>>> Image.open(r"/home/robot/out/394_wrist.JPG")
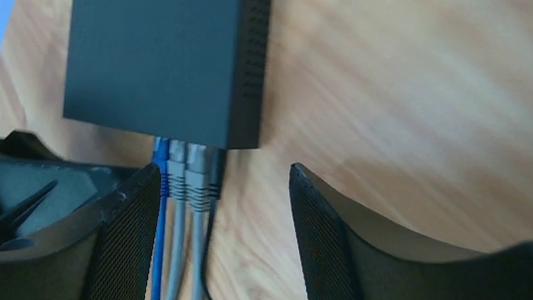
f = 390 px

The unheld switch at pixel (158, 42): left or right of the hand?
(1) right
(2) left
2
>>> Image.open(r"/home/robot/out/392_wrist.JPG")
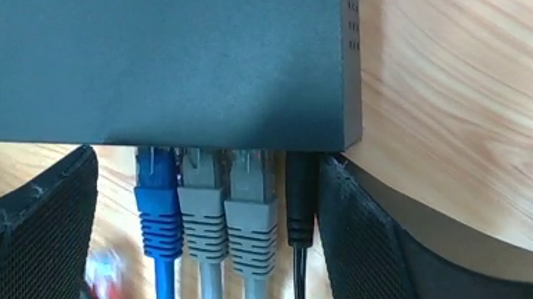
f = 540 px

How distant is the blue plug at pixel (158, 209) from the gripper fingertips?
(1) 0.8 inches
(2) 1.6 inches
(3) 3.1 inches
1
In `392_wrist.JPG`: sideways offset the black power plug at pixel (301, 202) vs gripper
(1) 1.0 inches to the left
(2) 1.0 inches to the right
2
